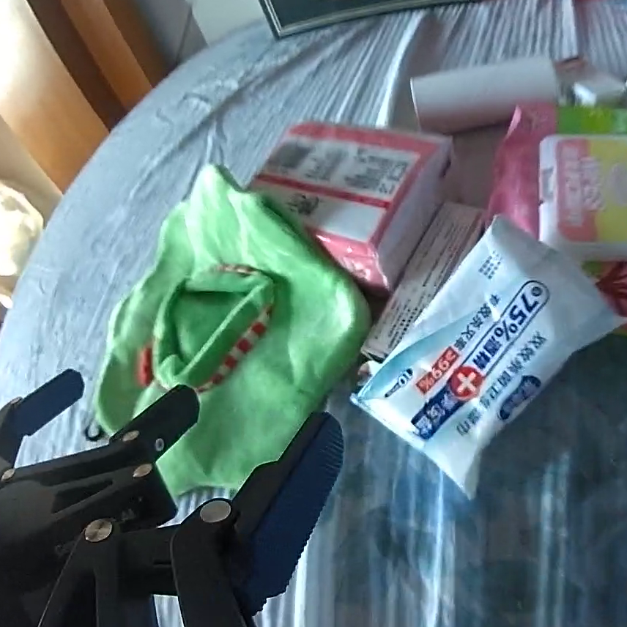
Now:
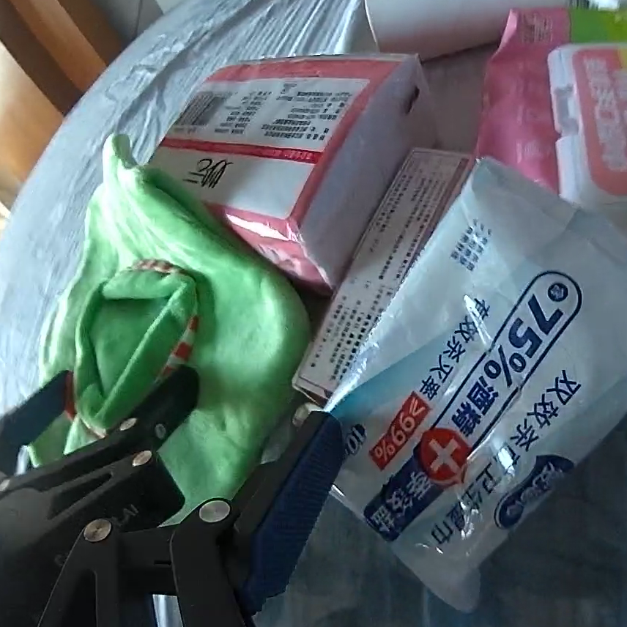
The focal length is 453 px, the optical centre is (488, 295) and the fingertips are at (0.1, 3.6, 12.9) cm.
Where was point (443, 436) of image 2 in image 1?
[466, 370]
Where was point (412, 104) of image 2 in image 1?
[445, 171]
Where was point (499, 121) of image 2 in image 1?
[504, 190]
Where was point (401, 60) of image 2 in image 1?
[441, 142]
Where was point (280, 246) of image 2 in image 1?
[359, 260]
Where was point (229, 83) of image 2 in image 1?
[310, 138]
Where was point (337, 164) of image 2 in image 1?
[400, 211]
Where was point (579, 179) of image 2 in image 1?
[550, 229]
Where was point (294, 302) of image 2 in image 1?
[360, 299]
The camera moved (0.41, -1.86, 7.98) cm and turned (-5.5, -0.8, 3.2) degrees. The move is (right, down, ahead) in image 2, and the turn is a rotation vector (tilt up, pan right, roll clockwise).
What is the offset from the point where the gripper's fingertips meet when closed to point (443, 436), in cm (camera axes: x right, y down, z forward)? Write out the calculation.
In image 1: (466, 370)
Lens distortion: small
Corrected for the turn = (466, 370) rotated by (5.5, 0.8, -3.2) degrees = (476, 327)
Parallax in y = 327 - 436 = -109 px
Pixels from centre = 327 - 295 = 32 px
Depth = (focal length × move down - pixels from centre × move ahead) / parallax = (453 × (-1.86) - 32 × 7.98) / (-109) = (-842.58 - 255.36) / (-109) = -1097.94 / (-109) = 10.1 cm
Right of the camera ≈ -1.0 cm
Down from the camera ≈ 3.3 cm
Offset = (right, down, depth) - fingertips = (-1.0, 3.3, 10.1) - (0.1, 3.6, 12.9) = (-1.1, -0.3, -2.8) cm
Would the fingertips close on that exact spot? maybe
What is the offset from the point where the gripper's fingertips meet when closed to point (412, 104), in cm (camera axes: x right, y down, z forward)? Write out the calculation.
In image 1: (445, 171)
Lens distortion: too large to triangulate
Depth ≈ 16.2 cm
Right of the camera ≈ -3.0 cm
Down from the camera ≈ -7.4 cm
Offset = (right, down, depth) - fingertips = (-3.0, -7.4, 16.2) - (0.1, 3.6, 12.9) = (-3.1, -11.0, 3.3) cm
Would the fingertips close on that exact spot? no
